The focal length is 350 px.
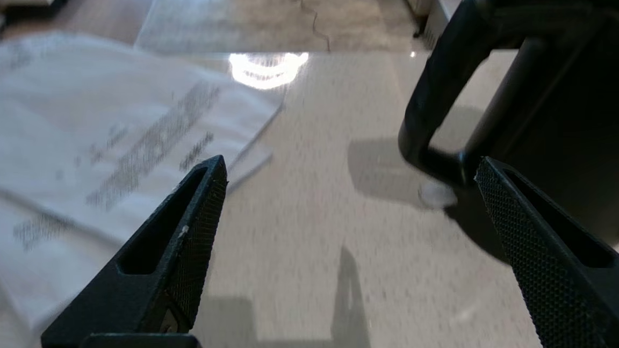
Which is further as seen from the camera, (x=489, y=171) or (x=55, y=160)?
(x=55, y=160)

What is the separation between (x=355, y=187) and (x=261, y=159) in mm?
92

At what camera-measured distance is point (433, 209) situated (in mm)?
296

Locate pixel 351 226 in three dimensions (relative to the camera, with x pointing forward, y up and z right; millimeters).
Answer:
(288, -44, 35)

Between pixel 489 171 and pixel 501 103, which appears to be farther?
pixel 501 103

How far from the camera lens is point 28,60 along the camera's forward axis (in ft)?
1.369

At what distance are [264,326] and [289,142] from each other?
0.567 ft

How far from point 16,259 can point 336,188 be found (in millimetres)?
253

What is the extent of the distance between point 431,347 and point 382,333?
0.033 metres

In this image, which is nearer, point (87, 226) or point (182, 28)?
point (87, 226)

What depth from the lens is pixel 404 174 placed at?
1.049 ft

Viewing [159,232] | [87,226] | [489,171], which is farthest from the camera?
[87,226]

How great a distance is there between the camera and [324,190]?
31.0cm

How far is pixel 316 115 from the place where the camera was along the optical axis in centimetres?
36.6

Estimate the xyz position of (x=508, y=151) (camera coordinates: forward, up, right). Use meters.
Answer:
(0.214, 0.014, 0.126)

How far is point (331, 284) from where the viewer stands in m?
0.258

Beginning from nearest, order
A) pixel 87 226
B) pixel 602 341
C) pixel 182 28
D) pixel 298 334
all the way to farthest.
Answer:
pixel 602 341 → pixel 298 334 → pixel 87 226 → pixel 182 28

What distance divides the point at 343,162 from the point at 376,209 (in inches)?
2.27

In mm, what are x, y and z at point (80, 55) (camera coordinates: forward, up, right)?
(425, 143, -275)

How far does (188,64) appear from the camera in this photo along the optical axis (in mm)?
414

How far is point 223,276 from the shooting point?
0.863 feet

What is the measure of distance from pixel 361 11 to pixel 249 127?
6.852 ft

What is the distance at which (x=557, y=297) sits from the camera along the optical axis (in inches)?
3.08
